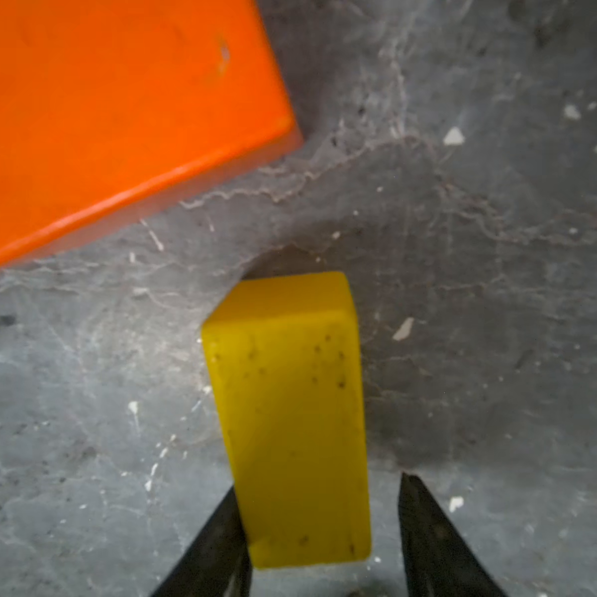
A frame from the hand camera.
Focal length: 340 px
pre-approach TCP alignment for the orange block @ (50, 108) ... left 4.0 cm, up 8.9 cm
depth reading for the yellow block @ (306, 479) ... 6.9 cm
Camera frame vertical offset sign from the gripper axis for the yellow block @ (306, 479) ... up
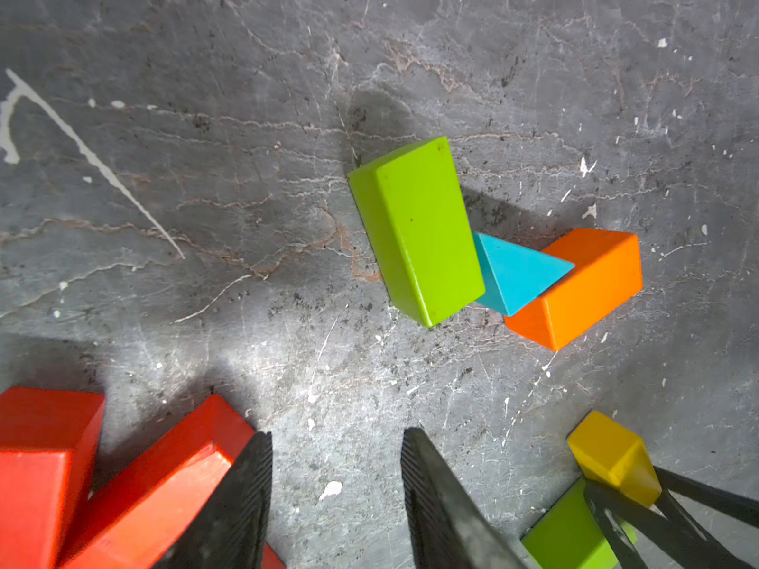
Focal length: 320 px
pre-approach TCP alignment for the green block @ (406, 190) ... right 2.3 cm, up 6.3 cm
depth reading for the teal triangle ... 13.1 cm
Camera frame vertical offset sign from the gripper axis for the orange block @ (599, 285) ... up
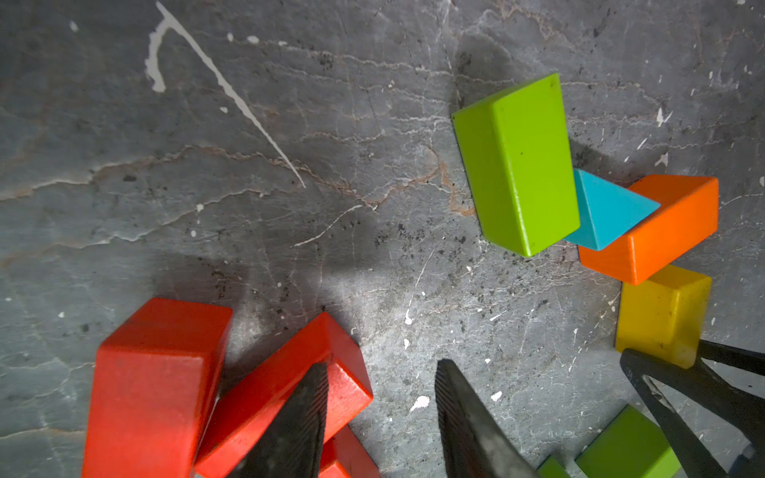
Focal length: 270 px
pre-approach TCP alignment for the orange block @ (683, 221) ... right 15.0 cm, up 3.2 cm
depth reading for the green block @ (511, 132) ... 9.6 cm
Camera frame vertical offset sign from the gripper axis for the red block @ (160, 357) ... up
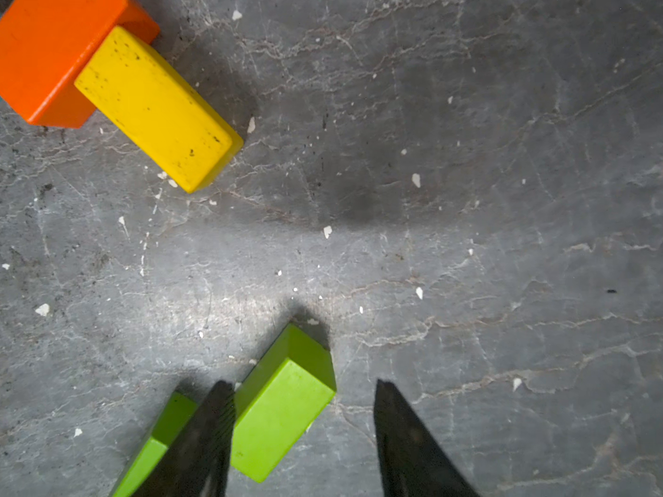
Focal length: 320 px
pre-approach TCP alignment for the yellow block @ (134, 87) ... left 6.9 cm, up 7.4 cm
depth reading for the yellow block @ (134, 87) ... 12.2 cm
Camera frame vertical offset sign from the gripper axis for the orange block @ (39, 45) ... up
